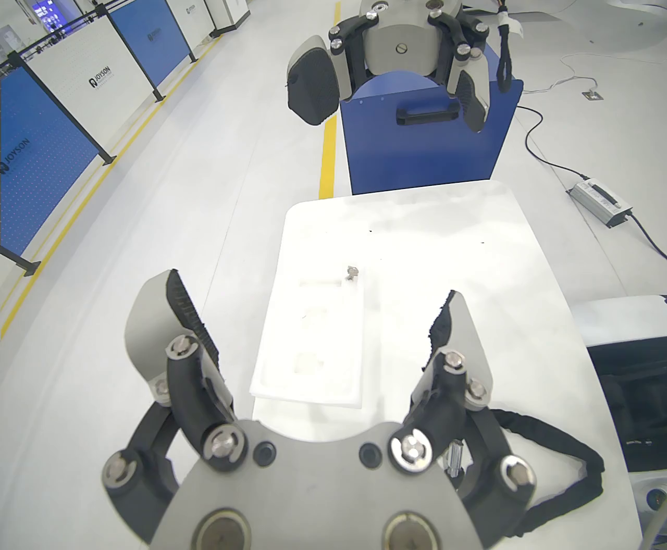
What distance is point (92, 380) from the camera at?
129cm
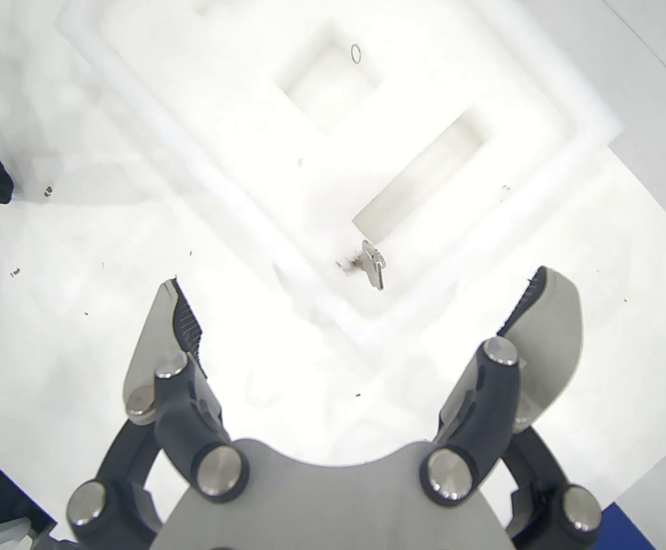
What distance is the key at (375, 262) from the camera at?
19cm
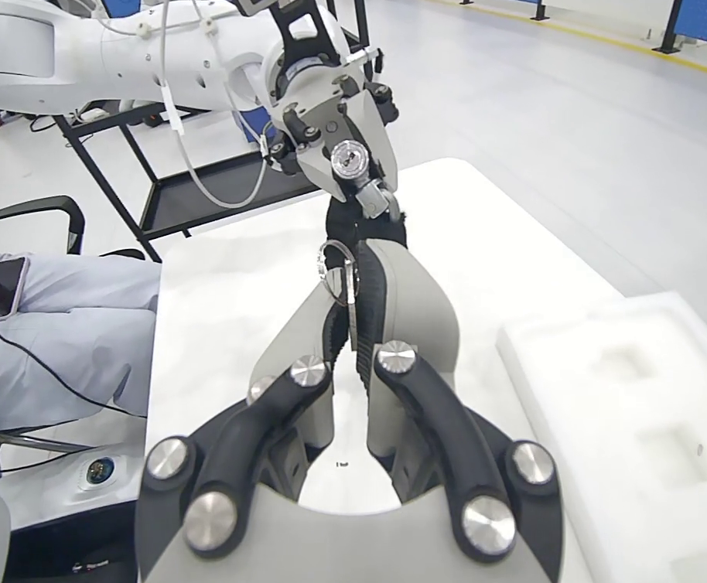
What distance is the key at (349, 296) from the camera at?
11cm
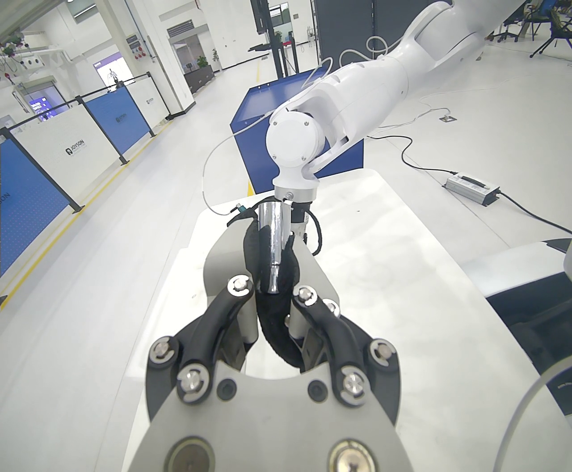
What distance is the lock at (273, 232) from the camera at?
11cm
